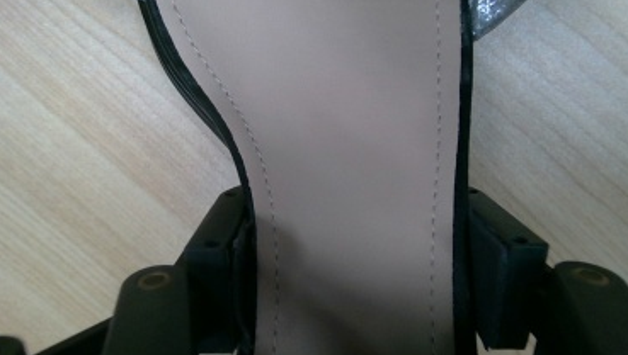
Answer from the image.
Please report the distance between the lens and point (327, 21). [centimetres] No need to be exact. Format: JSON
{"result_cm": 7}
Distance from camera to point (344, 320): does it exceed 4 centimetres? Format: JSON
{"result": true}
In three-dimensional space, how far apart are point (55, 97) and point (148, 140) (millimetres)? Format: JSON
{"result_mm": 33}
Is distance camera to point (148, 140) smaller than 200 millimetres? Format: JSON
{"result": true}
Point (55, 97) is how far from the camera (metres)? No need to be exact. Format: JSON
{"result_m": 0.12}
